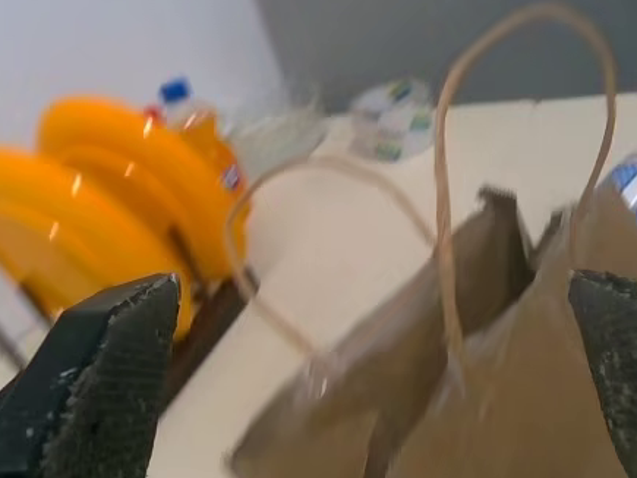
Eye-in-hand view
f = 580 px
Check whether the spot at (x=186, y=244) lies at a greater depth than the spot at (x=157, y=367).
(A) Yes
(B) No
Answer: A
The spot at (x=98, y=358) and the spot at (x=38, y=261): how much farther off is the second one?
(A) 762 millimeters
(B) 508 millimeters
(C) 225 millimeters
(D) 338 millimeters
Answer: D
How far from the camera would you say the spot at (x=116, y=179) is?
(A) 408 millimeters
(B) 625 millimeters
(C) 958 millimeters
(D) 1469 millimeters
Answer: A
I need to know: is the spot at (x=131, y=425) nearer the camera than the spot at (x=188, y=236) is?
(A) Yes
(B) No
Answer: A
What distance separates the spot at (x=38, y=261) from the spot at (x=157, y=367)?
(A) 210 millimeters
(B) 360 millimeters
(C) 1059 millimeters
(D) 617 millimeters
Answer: B
